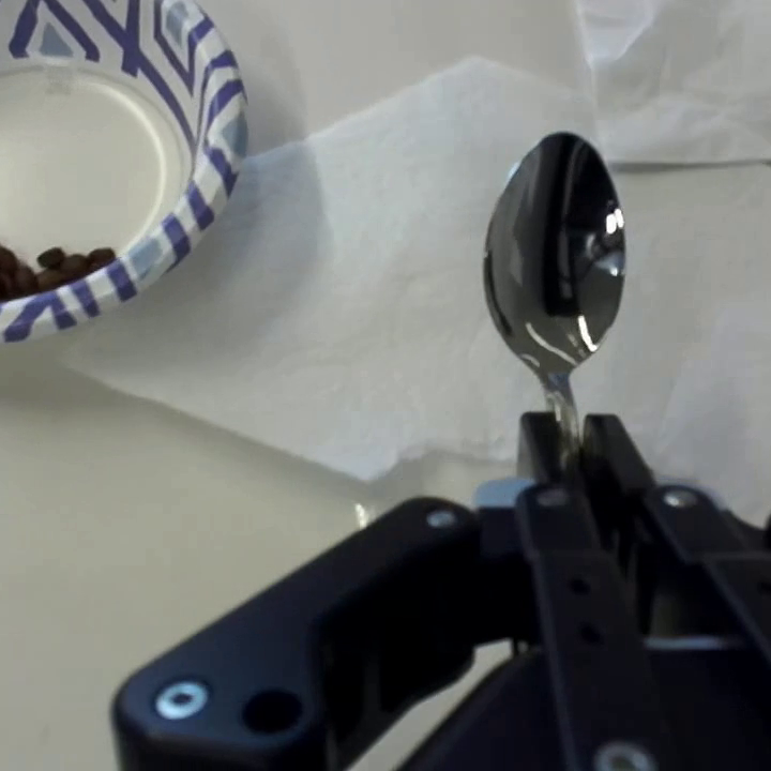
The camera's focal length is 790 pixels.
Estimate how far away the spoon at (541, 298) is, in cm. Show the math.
Real span ≈ 3.1 cm
Endpoints: (485, 291), (618, 308)
Span in the image = √((618 − 485)² + (308 − 291)²) = 134 px
Depth = focal length × real span ÷ span in the image = 790 × 3.1 ÷ 134 = 18.3 cm
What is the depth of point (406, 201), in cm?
28.1
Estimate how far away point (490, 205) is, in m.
0.283
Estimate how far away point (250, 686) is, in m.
0.086
